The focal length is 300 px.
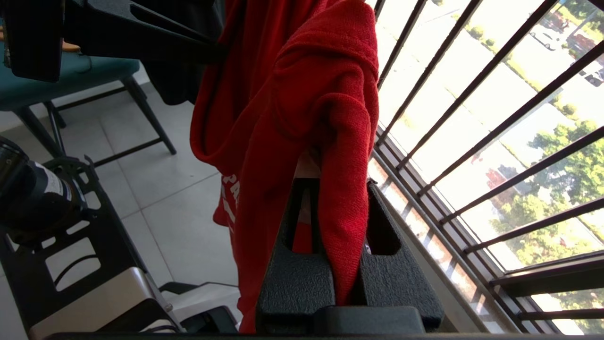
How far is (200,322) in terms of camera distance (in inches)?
37.26

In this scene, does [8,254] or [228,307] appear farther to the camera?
[228,307]

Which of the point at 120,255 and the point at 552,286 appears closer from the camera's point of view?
the point at 120,255

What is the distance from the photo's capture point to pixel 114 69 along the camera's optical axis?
3.016 feet

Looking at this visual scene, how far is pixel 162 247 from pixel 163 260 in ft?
0.186

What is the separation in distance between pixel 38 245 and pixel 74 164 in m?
0.136

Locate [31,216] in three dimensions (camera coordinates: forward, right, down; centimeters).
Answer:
(41.3, -38.1, 6.3)

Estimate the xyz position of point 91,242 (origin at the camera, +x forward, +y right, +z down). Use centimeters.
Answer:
(45.9, -33.0, 10.9)

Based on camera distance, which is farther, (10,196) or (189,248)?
(189,248)

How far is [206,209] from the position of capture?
53.18 inches

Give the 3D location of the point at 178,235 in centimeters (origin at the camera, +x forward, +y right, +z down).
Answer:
(128.1, -54.4, 27.5)

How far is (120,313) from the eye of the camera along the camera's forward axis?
1.356ft

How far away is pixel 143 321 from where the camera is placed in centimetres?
41.7

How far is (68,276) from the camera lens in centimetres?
43.6

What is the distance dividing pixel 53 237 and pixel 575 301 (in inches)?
47.76

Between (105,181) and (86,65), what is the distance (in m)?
0.661

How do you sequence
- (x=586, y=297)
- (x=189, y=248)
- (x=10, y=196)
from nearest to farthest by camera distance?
(x=10, y=196) → (x=586, y=297) → (x=189, y=248)

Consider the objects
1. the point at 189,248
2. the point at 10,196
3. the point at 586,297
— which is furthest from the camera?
the point at 189,248

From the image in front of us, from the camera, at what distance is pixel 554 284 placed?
84.4 cm

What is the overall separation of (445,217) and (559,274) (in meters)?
0.342

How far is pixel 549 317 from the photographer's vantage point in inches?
34.65

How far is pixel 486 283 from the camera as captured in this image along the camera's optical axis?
101.1cm

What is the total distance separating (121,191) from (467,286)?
4.763ft
